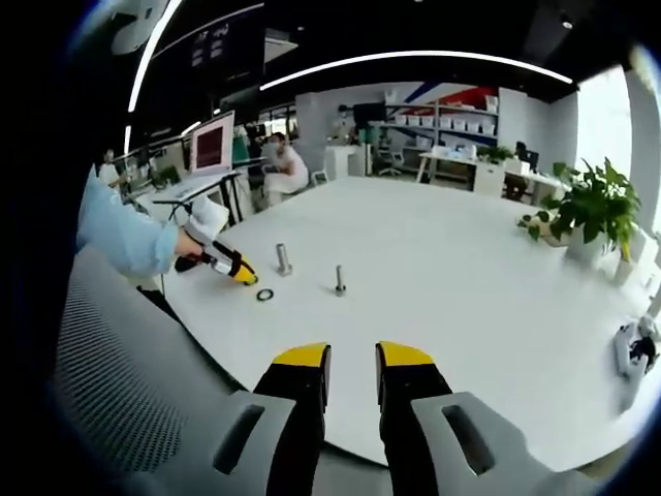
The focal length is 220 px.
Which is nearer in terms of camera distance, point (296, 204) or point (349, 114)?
point (296, 204)

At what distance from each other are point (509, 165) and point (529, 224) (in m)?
2.560

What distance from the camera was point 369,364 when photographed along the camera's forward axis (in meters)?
0.264

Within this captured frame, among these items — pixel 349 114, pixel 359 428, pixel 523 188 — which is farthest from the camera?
pixel 349 114

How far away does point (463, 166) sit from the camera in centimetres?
402.5

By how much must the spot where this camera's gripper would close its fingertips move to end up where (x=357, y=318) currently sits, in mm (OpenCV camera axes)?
(10, 62, 214)

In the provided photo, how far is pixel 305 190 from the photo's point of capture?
8.286 ft

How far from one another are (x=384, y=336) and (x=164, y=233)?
408 millimetres

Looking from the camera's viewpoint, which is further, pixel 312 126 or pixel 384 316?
pixel 312 126

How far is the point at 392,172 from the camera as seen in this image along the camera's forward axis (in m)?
4.759

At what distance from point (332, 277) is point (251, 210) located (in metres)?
2.168

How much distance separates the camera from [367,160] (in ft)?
13.224

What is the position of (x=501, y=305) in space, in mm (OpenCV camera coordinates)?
(298, 112, 326)

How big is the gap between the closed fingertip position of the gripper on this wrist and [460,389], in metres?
0.207

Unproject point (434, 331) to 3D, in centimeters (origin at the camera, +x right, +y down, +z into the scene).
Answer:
(14.0, 13.3, 30.4)

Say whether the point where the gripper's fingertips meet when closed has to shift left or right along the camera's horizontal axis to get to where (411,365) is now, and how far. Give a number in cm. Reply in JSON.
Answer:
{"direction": "right", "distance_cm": 1.8}

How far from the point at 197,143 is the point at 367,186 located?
0.876m

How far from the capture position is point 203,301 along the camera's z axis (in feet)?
1.235

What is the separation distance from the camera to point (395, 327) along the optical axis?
320 mm

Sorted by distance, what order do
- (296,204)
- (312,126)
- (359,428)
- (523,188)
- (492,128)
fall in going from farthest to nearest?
1. (312,126)
2. (492,128)
3. (523,188)
4. (296,204)
5. (359,428)

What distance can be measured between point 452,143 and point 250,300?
5.365 metres

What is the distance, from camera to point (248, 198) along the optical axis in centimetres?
221.5

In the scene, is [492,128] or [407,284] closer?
[407,284]

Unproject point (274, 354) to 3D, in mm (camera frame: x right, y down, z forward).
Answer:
(-104, 159, 280)

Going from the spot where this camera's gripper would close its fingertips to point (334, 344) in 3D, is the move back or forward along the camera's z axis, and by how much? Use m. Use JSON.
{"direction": "forward", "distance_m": 0.170}

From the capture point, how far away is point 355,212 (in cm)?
76.4

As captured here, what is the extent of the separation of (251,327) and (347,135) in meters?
4.944
